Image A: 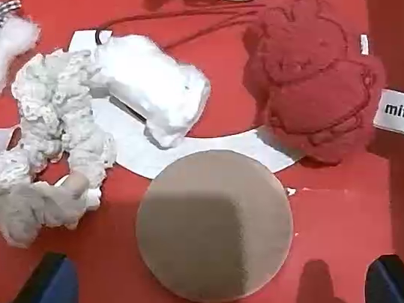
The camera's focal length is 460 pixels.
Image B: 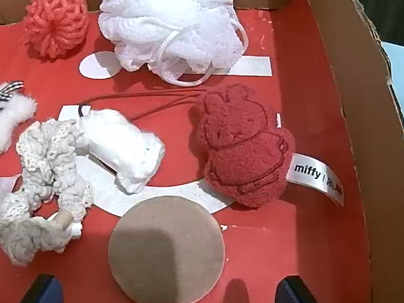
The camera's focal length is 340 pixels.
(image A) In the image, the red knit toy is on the right.
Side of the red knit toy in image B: left.
